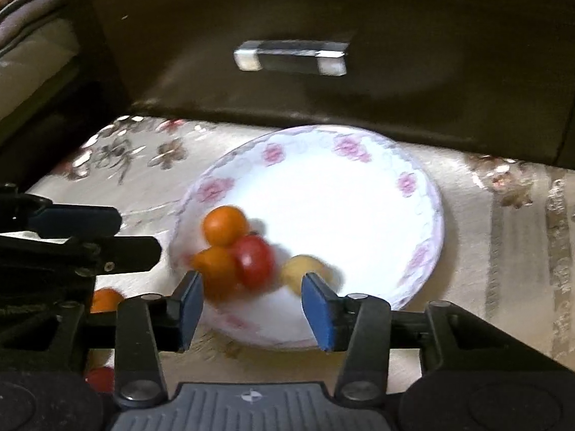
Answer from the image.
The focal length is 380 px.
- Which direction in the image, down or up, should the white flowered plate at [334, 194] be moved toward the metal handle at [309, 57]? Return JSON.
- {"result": "up"}
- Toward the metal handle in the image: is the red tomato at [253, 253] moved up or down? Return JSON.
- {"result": "up"}
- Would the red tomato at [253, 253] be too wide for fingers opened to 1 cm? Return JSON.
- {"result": true}
